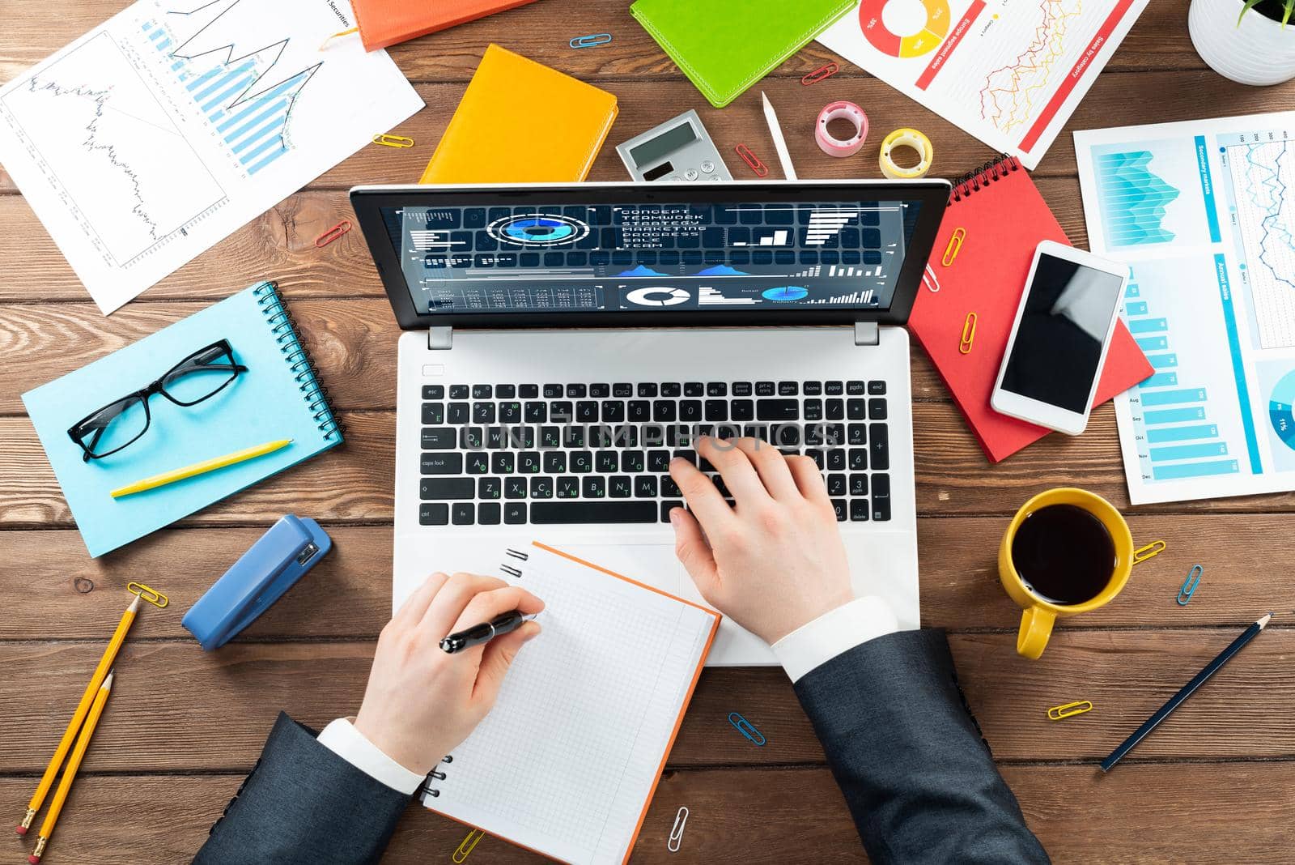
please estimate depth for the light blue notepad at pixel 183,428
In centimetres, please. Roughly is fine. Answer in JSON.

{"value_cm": 84}

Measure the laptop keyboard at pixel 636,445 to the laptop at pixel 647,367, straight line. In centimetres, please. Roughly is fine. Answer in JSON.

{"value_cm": 6}

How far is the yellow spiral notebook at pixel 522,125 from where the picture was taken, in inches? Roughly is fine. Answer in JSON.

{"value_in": 34}

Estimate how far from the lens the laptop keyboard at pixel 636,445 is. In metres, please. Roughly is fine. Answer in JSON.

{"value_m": 0.80}

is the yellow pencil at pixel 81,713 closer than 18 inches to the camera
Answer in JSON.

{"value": false}

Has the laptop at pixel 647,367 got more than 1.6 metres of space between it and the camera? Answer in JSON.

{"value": false}

